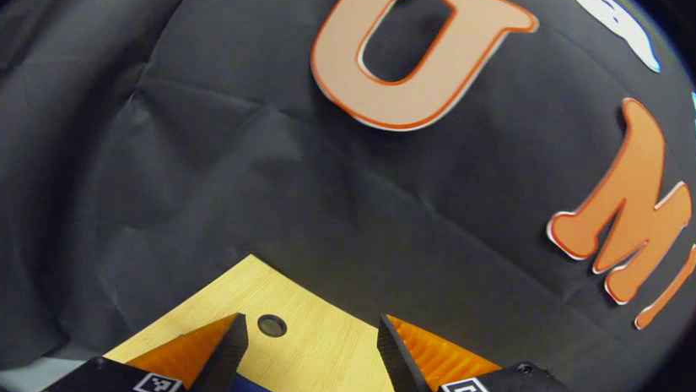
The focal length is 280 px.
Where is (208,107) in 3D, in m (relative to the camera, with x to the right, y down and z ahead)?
(-0.245, -0.186, 0.418)

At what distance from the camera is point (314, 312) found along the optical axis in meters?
0.504

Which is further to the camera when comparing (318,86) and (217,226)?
(217,226)

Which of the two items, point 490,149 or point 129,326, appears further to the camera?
point 129,326

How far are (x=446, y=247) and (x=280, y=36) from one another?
472 millimetres

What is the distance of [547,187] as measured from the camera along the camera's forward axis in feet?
1.045

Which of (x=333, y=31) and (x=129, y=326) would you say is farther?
(x=129, y=326)

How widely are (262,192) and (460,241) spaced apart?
1.167 feet

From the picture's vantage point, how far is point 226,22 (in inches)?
13.44

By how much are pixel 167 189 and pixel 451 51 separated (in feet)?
1.945

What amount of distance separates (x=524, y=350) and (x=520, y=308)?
0.551 feet

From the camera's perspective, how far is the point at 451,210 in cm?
38.5

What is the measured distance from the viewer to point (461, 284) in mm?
419

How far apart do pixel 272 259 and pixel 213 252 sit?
0.488 ft

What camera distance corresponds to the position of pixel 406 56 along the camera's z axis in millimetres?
332

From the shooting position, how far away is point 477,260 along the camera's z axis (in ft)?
1.296

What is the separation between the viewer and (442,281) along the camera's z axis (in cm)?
43.0

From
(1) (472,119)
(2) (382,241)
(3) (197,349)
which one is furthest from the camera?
(2) (382,241)

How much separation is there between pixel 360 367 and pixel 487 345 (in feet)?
0.944

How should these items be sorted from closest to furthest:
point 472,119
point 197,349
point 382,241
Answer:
point 197,349 < point 472,119 < point 382,241

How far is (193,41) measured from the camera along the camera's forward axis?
1.151 ft

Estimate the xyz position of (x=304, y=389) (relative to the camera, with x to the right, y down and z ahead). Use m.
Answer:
(-0.057, 0.345, 0.319)

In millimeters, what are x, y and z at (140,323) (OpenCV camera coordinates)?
(-598, 419, 531)
